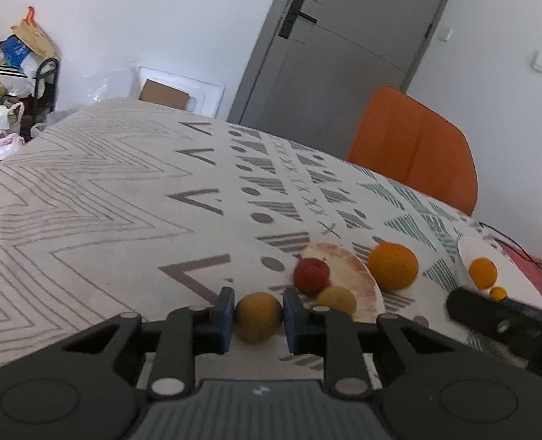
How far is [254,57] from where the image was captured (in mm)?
1415

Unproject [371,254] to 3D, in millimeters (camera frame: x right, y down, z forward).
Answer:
(81, 28, 242)

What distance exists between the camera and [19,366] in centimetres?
5.1

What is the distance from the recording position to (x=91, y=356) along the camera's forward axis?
6.3cm

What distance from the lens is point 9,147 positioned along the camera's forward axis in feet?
3.023

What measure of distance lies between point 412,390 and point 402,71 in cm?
186.3

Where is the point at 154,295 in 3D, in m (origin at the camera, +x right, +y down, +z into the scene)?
(-0.060, 0.039, 0.151)

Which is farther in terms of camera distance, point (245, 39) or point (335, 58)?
point (335, 58)

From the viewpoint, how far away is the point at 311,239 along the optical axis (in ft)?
0.818

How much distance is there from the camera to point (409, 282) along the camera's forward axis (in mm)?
233

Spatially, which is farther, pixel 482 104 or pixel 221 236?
pixel 482 104

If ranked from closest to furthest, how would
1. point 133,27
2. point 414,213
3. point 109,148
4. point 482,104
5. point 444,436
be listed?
1. point 444,436
2. point 109,148
3. point 414,213
4. point 482,104
5. point 133,27

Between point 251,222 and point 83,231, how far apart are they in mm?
123

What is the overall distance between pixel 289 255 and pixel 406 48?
5.739 ft

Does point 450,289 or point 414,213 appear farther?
point 414,213

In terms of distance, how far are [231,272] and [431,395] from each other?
5.80 inches

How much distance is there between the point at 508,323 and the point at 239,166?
272mm

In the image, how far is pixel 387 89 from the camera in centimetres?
70.0

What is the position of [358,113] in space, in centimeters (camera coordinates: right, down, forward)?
(50.0, -60.3, 165.4)

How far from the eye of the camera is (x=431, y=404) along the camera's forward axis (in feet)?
0.163

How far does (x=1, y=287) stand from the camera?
10.9cm

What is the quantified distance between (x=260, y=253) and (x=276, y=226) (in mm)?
39

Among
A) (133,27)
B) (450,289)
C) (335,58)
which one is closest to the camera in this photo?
(450,289)
